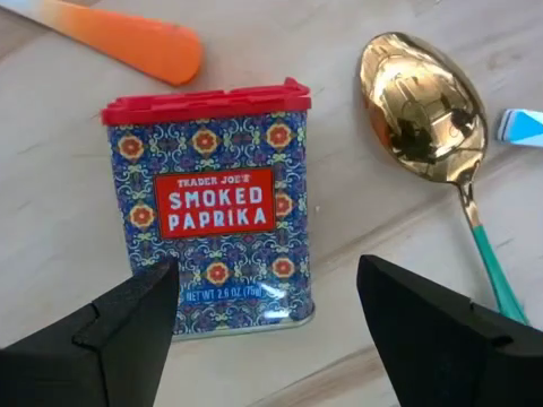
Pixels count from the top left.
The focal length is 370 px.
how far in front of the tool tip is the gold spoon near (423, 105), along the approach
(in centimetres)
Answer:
About 5.5 cm
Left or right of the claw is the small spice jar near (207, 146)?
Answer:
Left
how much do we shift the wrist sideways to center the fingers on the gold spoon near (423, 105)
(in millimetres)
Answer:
64 mm right
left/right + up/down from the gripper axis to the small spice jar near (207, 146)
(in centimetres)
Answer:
1.9 cm left, then 3.5 cm up
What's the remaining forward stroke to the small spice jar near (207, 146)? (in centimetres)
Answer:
About 1.2 cm
